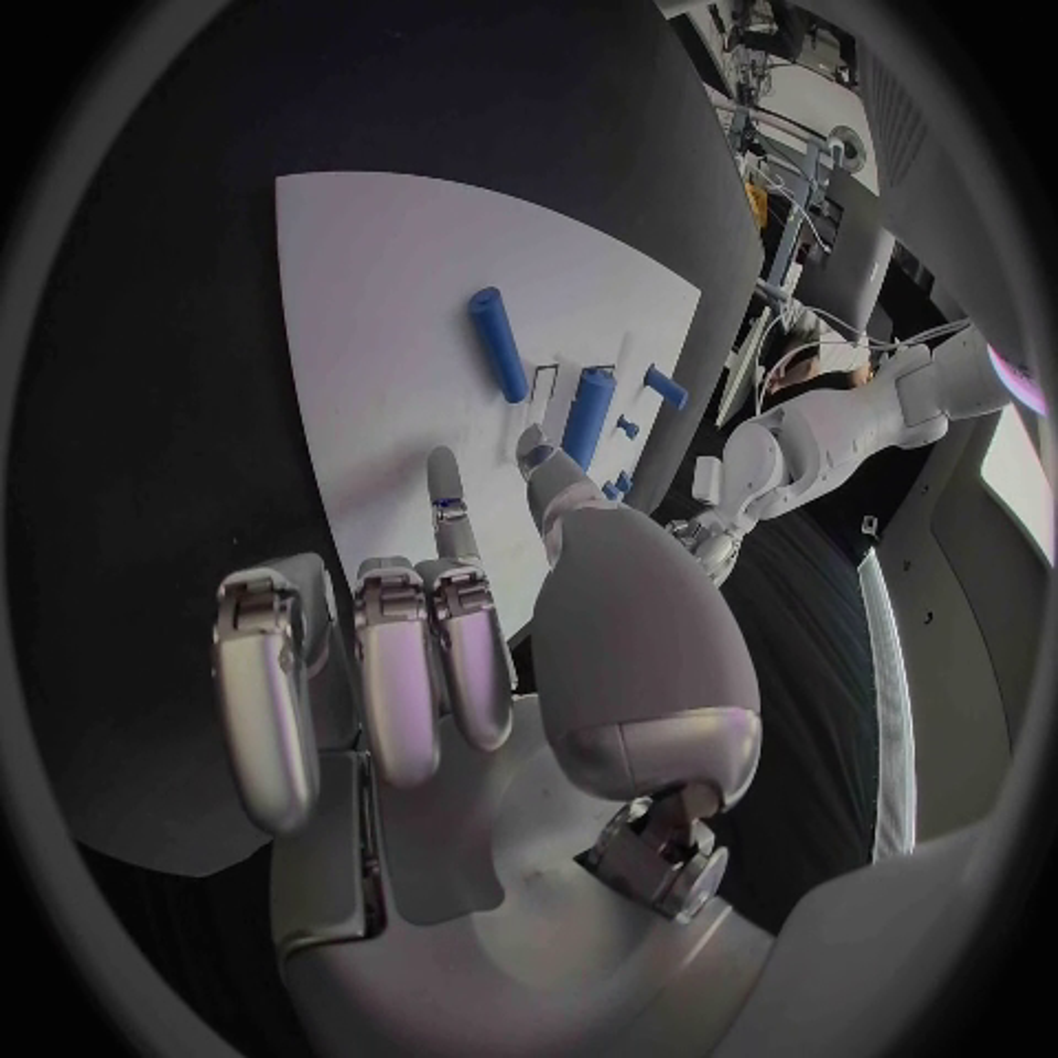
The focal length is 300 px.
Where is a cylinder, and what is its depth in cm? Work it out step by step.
Pixel: (499, 344)
Endpoints: (480, 292), (515, 403)
Size in pixels = √((515 - 480)² + (403 - 292)²) = 116 px
Physical size ≈ 5.0 cm
Depth = focal length × physical size / size in pixels = 300 × 5.0 / 116 = 12.9 cm
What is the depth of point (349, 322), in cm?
8.6
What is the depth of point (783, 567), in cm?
136.0
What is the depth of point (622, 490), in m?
0.359
